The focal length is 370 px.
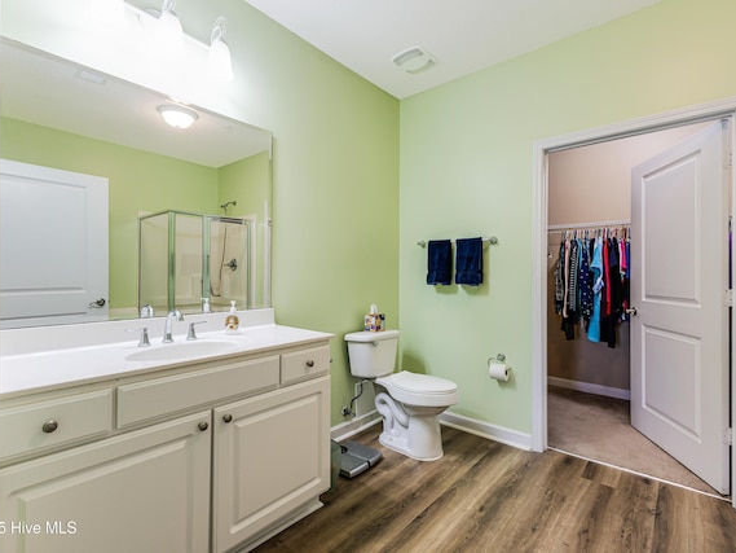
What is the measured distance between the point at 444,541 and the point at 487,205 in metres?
2.00

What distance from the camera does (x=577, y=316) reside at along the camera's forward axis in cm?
329

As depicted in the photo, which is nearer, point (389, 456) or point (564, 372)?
point (389, 456)

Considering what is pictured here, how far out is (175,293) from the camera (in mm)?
1828

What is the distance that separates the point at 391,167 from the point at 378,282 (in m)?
0.95

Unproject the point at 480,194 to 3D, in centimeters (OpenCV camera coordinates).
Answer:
(81, -58, 265)

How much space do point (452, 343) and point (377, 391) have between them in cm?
68

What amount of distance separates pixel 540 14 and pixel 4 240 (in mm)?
2746

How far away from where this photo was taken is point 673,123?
1.95m

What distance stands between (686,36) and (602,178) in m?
1.65

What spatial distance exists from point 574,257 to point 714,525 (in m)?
2.08

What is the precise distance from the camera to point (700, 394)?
201cm

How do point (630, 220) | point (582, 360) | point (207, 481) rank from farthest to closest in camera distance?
point (582, 360)
point (630, 220)
point (207, 481)

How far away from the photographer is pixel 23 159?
55.8 inches

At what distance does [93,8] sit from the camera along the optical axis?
1506 millimetres

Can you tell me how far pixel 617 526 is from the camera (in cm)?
168

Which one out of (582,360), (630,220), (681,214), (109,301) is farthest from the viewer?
(582,360)

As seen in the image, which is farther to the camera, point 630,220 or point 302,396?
point 630,220

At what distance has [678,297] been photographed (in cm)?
218

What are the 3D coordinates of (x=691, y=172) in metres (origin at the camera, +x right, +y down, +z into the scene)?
(1.83, -0.59, 2.09)

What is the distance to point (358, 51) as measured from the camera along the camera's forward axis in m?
2.45

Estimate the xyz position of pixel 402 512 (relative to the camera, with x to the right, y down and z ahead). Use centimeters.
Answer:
(17, 114, 180)

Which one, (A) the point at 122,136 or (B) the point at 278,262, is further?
(B) the point at 278,262
